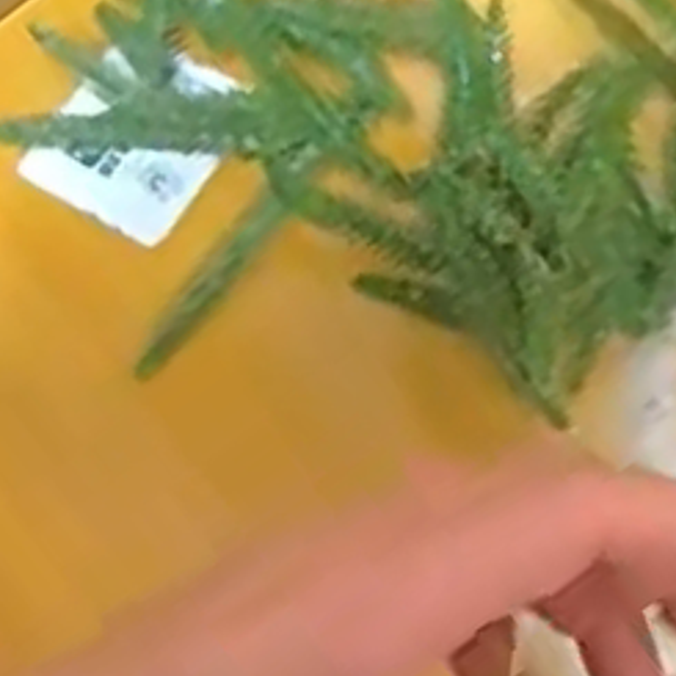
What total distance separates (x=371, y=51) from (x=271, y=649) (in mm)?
259

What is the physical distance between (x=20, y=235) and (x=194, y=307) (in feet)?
0.185

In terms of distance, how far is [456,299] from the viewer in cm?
44.1

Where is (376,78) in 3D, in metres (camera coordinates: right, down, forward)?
(0.011, -0.074, 0.459)

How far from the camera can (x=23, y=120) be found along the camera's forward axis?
0.464 metres

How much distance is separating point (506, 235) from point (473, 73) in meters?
0.061

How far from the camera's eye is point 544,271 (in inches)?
15.27

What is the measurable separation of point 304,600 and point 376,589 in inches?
0.43

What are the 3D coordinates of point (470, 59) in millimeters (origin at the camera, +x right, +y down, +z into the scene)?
(35, -74, 435)

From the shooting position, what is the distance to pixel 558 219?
15.54 inches

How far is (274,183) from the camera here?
0.447 m

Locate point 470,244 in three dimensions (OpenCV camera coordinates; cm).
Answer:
(3.3, -2.3, 40.3)

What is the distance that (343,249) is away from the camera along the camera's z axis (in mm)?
449

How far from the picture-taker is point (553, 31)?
0.493 metres

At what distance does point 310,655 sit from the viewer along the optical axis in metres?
0.236

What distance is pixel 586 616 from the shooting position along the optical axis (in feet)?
0.922

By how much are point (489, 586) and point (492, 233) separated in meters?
0.169
